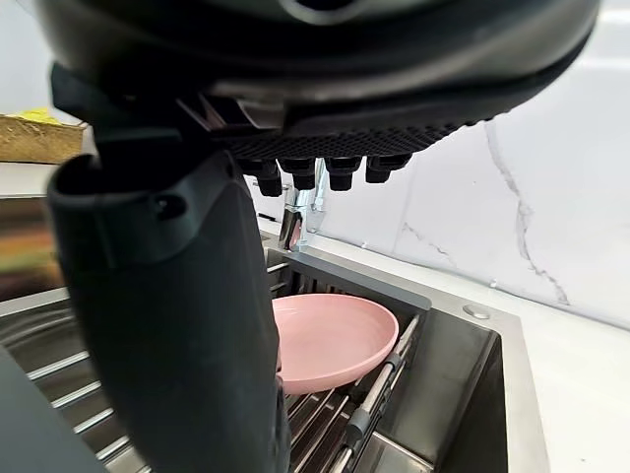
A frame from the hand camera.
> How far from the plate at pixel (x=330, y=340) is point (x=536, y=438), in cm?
approximately 20.5cm
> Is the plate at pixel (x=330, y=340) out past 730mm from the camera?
no
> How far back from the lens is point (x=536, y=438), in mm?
approximately 205mm
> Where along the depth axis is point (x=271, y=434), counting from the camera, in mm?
approximately 67mm
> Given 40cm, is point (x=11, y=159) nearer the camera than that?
no
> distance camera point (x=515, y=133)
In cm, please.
approximately 41.8cm
